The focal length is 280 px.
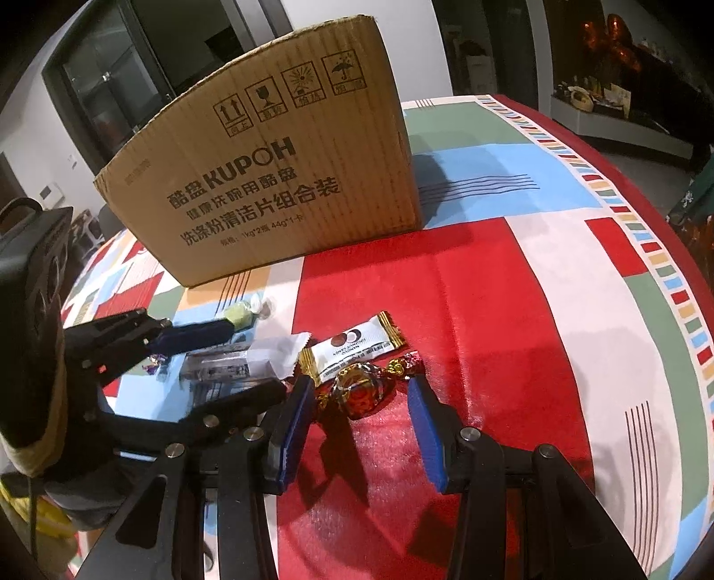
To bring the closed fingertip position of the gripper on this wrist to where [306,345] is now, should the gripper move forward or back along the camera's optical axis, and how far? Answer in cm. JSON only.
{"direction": "forward", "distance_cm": 3.2}

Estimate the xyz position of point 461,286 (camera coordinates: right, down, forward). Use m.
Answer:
(0.059, -0.012, 0.155)

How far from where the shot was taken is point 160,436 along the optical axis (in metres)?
0.080

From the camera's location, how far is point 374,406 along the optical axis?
0.411ft

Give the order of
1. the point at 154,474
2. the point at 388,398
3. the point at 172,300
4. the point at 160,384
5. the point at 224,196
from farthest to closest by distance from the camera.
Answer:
the point at 172,300, the point at 160,384, the point at 224,196, the point at 388,398, the point at 154,474

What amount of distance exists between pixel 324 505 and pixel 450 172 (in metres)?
0.272

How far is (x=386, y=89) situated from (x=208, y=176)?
0.118m

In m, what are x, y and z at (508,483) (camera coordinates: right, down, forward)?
(0.046, 0.055, 0.064)

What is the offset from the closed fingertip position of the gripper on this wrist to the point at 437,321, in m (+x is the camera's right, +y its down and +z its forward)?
(0.041, -0.029, 0.018)

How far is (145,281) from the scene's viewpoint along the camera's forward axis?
0.295 m

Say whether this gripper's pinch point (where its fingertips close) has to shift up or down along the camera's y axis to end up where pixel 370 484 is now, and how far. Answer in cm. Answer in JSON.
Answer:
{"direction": "down", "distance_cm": 4.5}

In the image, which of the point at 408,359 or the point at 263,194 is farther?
the point at 263,194

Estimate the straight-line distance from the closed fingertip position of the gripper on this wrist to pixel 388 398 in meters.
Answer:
0.015

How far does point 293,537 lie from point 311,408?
0.240ft

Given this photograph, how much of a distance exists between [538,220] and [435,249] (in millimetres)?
87

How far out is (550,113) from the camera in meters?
1.421

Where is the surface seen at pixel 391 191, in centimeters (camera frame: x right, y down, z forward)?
(1.9, -7.3, 16.1)

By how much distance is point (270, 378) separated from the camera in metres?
0.145

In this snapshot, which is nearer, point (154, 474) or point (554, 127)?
point (154, 474)

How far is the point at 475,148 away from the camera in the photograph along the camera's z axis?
0.248 m

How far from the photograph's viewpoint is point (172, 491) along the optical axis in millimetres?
47

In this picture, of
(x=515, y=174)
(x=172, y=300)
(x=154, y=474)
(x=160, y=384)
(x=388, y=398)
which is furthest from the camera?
(x=172, y=300)

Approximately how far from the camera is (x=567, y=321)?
121 mm

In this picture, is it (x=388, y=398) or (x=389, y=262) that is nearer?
(x=388, y=398)

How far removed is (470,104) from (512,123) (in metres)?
0.123

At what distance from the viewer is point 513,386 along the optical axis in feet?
0.376

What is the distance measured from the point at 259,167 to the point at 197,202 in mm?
55
